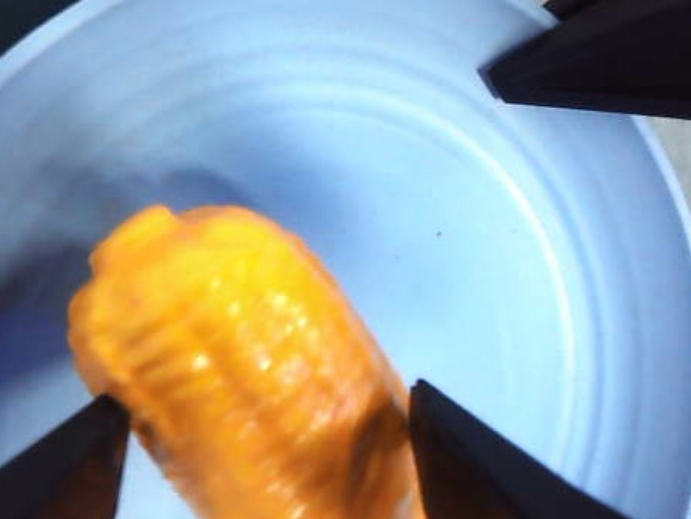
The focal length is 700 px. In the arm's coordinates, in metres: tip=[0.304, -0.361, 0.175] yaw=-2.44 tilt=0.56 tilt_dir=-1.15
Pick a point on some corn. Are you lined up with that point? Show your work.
Corn: pixel (247, 390)
Spot straight below the gripper: (277, 402)
Error right in the image ≈ -0.007 m
Error up in the image ≈ 0.003 m
Image right, in the arm's axes = (cos(yaw), sin(yaw)) = (cos(-2.44), sin(-2.44)) = (-0.764, -0.645)
Image up, in the arm's axes = (-sin(yaw), cos(yaw)) = (0.645, -0.764)
Move = error right · image right + error up · image up = -0.007 · (-0.764, -0.645) + 0.003 · (0.645, -0.764) = (0.007, 0.002) m
Target = tip + move = (0.304, -0.361) + (0.007, 0.002) = (0.311, -0.359) m
Distance to move = √(0.007² + 0.002²) = 0.007 m
Lined up (within 0.02 m)? 0.007 < 0.02, so yes
